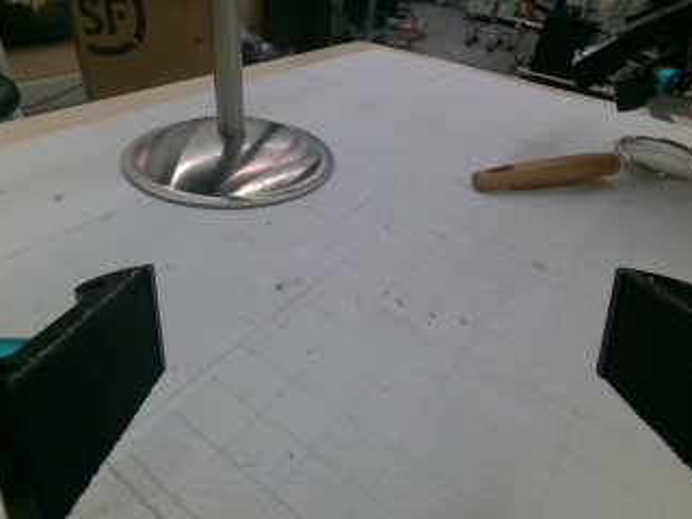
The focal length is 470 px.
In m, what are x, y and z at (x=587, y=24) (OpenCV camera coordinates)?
(1.341, -1.307, 2.626)

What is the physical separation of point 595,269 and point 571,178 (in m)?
0.106

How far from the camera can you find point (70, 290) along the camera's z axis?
0.210 meters

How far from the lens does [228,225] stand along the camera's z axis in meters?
0.270

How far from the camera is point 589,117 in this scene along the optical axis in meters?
0.554

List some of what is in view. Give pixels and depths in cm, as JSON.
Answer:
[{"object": "stand", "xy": [228, 156], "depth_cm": 32.0}, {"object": "strainer", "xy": [584, 167], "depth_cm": 35.9}]

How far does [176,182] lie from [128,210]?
1.42 inches

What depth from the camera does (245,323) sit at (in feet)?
0.677

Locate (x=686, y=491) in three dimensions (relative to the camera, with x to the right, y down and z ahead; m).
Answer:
(0.118, 0.081, 0.165)

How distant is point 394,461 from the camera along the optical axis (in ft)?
0.522

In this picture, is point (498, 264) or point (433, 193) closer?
point (498, 264)

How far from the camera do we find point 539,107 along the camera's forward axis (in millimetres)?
571

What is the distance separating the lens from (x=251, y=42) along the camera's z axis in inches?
95.08

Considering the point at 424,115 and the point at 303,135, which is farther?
the point at 424,115

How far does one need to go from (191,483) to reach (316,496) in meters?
0.039

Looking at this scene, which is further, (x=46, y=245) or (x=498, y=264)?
(x=498, y=264)

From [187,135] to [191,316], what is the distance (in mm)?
183

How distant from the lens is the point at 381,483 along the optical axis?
15.2cm
